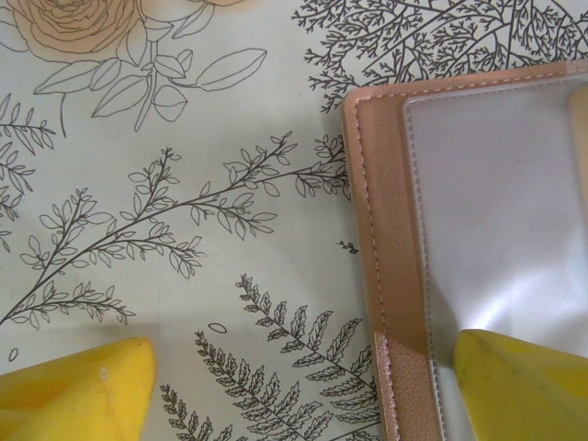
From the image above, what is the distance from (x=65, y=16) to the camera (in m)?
0.097

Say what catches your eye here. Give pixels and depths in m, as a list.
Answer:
- table [185, 304]: 0.098 m

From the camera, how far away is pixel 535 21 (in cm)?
9.5

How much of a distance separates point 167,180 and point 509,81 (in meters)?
0.096

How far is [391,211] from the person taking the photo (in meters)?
0.095

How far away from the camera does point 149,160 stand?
9.7cm

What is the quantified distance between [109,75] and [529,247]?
122 mm

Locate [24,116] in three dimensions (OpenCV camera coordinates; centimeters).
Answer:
(-7.5, -2.9, 9.8)

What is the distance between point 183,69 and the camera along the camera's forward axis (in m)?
0.097

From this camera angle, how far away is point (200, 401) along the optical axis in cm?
9.9

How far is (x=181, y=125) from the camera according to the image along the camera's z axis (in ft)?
0.318

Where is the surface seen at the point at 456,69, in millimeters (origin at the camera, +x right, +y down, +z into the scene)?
(43, -41, 95)

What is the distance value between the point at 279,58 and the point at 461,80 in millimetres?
49

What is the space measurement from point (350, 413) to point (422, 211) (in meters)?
0.059

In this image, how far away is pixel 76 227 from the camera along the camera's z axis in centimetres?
9.8
